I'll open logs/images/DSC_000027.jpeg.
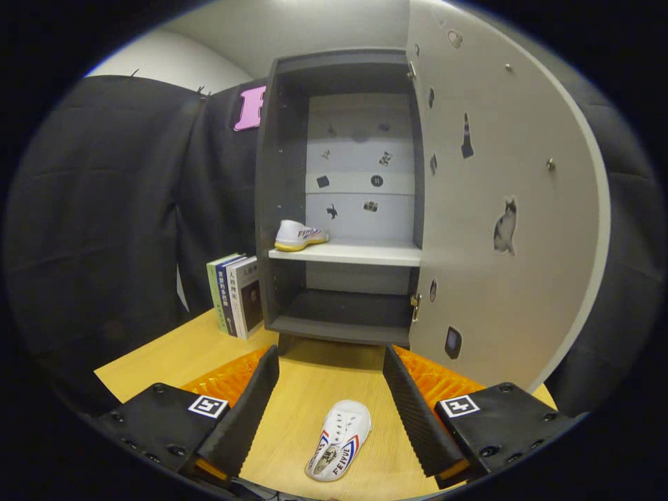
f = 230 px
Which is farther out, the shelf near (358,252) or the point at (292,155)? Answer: The point at (292,155) is further.
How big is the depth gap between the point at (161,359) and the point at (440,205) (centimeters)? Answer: by 10.7cm
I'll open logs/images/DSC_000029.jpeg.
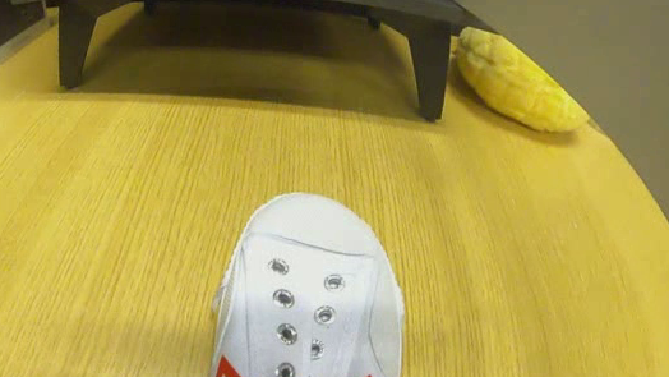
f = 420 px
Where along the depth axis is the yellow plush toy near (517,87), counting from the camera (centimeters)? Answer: Estimated at 37.2cm.
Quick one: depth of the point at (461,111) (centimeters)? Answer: Close to 36.9cm.
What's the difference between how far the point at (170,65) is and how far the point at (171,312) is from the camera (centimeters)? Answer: It's 15.6cm deeper.
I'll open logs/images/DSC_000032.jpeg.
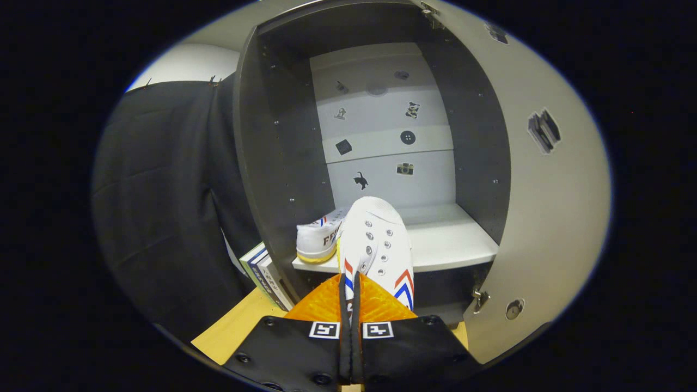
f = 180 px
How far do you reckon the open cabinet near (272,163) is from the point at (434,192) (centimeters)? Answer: Roughly 38.9cm in a straight line.
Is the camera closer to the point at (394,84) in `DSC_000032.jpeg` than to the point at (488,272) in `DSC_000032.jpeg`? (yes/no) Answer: No
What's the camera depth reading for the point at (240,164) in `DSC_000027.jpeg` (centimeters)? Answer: I'd say 80.6cm.
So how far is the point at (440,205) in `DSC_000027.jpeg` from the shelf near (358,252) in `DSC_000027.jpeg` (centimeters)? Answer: 21.2cm or so.
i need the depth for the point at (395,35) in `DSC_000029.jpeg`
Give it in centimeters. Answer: I'd estimate 47.9cm.
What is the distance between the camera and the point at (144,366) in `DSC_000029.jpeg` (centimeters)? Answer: Depth: 15.9cm.
